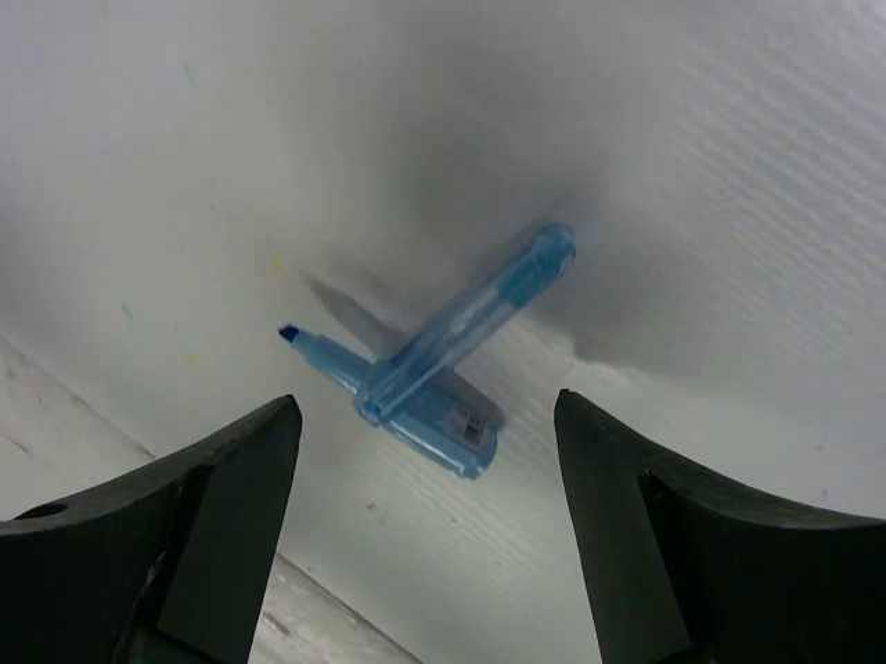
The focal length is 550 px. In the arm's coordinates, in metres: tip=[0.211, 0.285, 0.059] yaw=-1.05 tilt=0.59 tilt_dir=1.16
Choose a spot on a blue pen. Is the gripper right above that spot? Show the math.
Blue pen: at (481, 310)
Where the gripper would land: (463, 361)
Error right in the image ≈ 0.006 m
Error up in the image ≈ 0.019 m
Image right, in the arm's axes = (cos(yaw), sin(yaw)) = (cos(-1.05), sin(-1.05)) = (0.498, -0.867)
Image up, in the arm's axes = (-sin(yaw), cos(yaw)) = (0.867, 0.498)
Move = error right × image right + error up × image up = 0.006 × (0.498, -0.867) + 0.019 × (0.867, 0.498) = (0.019, 0.004) m
Target = tip + move = (0.211, 0.285) + (0.019, 0.004) = (0.230, 0.289) m
Distance to move = √(0.019² + 0.004²) = 0.019 m
Lined up (within 0.02 m)? 0.019 < 0.02, so yes
